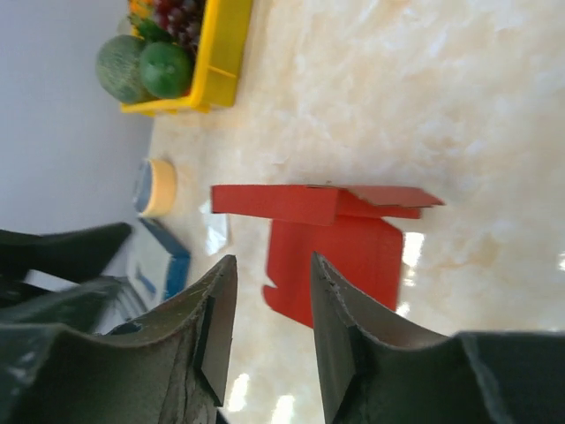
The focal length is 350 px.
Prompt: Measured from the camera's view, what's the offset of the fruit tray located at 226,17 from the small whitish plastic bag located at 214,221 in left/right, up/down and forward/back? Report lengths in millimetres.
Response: right 23 millimeters, up 250 millimeters, back 50 millimeters

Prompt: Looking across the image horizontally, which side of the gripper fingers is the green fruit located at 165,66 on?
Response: left

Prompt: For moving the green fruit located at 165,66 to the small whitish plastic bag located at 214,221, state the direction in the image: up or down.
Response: down

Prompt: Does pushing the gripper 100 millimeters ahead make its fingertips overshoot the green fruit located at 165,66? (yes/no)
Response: no

